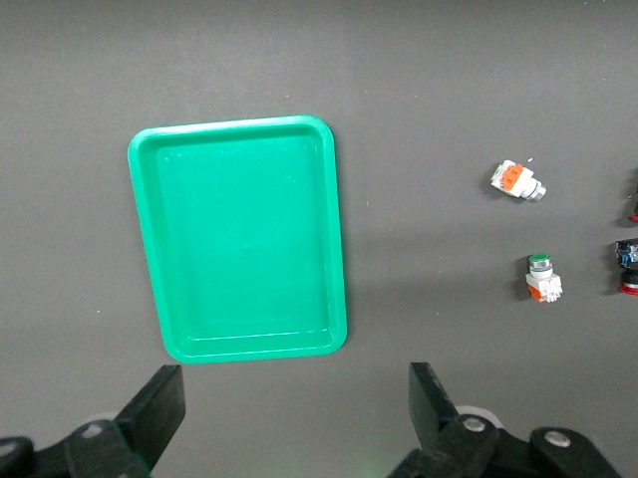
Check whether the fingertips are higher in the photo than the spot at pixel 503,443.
Yes
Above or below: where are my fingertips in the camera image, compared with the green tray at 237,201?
Below
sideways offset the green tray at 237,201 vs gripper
4.2 in to the left
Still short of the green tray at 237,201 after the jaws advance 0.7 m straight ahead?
No
